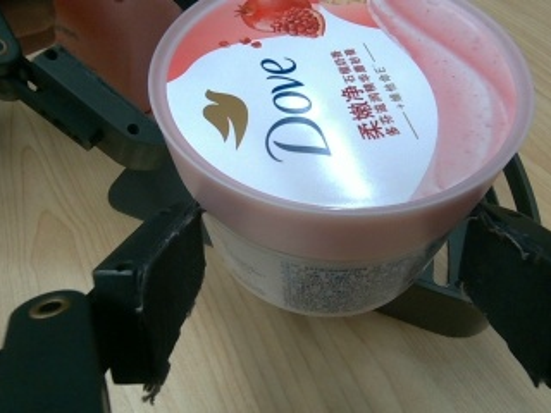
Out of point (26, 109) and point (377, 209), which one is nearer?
point (377, 209)

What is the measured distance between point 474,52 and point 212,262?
0.502 ft

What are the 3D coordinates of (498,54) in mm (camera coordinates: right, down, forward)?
(49, -34, 79)

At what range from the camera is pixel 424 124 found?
2.83 inches

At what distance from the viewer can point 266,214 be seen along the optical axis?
0.219ft

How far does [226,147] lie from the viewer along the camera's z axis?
0.072m

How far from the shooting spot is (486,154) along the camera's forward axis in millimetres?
68

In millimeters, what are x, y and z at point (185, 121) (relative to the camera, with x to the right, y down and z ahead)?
(-18, -17, 76)

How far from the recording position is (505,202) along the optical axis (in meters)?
0.205

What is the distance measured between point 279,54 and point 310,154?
0.030 metres

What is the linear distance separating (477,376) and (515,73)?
0.459 feet

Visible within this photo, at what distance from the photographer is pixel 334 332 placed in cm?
17.5

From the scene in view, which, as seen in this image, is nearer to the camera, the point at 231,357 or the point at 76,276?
the point at 231,357

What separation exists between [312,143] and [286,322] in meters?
0.127

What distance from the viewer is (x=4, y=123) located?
0.858 ft

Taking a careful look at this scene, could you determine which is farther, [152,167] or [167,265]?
[152,167]

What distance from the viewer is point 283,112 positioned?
7.6cm

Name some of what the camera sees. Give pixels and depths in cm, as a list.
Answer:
- tub [336, 147]: 7.0 cm
